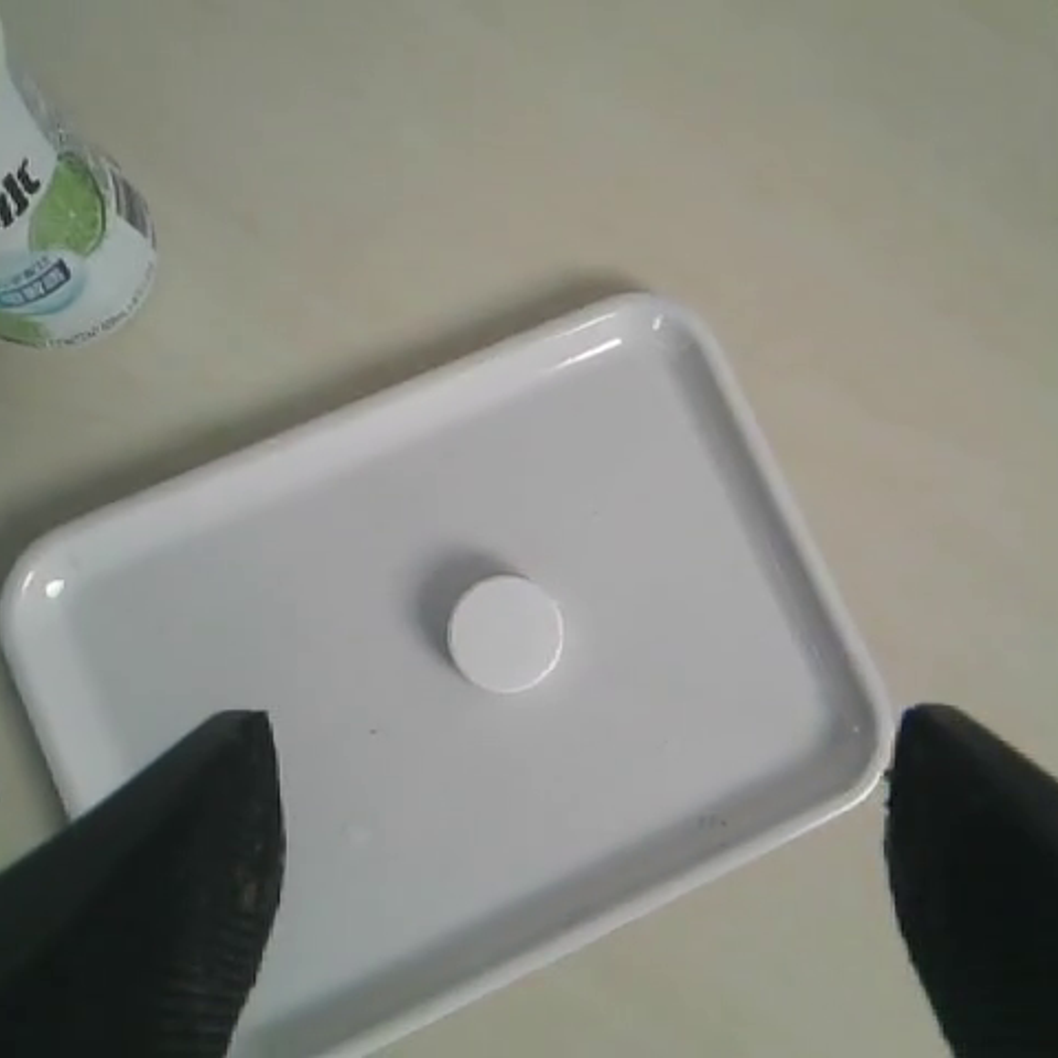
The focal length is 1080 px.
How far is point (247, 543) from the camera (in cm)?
37.7
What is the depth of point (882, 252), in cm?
41.9
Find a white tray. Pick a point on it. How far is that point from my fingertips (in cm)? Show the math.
Where the fingertips would meet: pixel (590, 790), depth: about 12.0 cm
White tray: pixel (474, 832), depth: about 37.1 cm
Forward = object depth - fingertip depth = 37.1 - 12.0 = 25.1 cm
Right of the fingertips: about -3.6 cm
Down from the fingertips: about 8.4 cm
Total distance = sqrt(forward^2 + right^2 + down^2) = sqrt(25.1^2 + (-3.6)^2 + 8.4^2) = 26.7 cm
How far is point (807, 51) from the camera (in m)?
0.429
